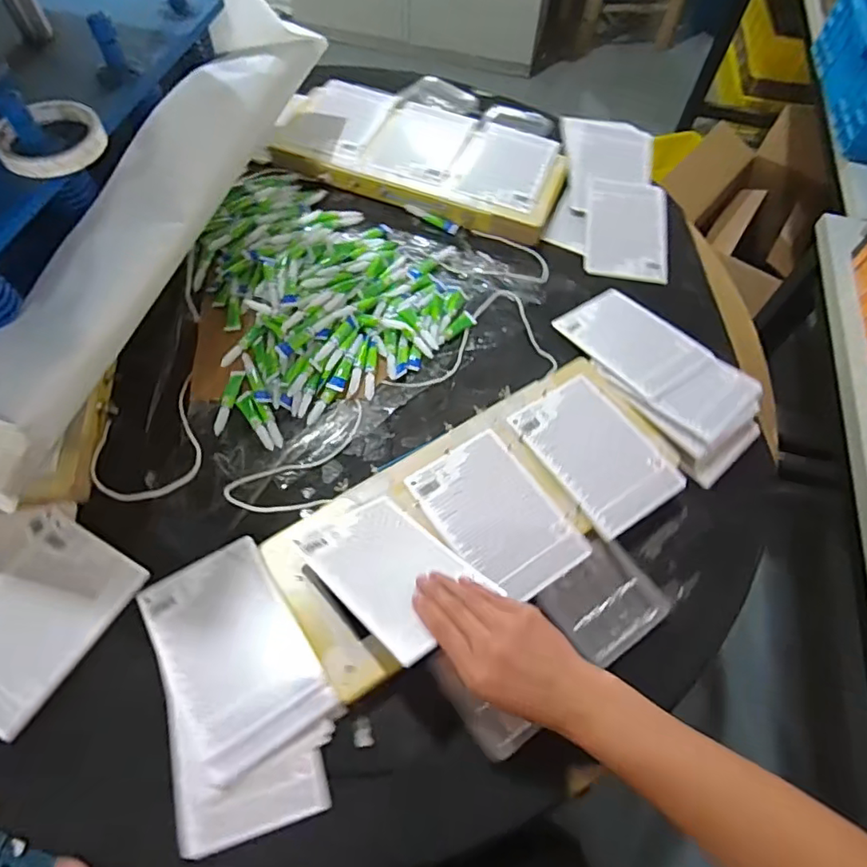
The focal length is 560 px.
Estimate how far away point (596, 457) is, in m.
0.609
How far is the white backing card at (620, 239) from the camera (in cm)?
81.6
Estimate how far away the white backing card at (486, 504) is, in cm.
57.0
